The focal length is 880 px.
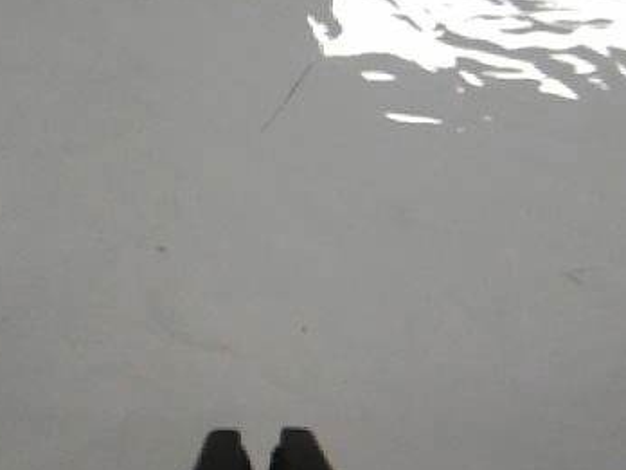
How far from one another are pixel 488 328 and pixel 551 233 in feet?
0.074

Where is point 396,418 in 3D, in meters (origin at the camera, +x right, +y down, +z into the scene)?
(0.015, 0.033, 0.162)

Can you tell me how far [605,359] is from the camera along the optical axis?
16.7 cm

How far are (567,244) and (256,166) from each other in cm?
6.1

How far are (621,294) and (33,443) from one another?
0.111 meters

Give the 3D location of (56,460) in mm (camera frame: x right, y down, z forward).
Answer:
(-45, 40, 155)

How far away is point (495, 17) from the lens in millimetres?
182

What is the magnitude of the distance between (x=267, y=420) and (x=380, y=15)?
8.3 cm

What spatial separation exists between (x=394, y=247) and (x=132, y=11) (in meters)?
0.070

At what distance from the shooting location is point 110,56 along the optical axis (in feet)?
0.570

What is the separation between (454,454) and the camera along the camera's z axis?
0.529 ft

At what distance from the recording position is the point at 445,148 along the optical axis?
175mm

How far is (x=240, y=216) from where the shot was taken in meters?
0.168

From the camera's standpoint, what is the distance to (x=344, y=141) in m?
0.174

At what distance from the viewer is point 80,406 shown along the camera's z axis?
157 millimetres

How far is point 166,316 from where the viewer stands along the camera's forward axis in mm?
163

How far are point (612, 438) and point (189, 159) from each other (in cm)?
9.3

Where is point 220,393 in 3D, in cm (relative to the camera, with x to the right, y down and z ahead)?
(-1.7, 2.9, 16.0)
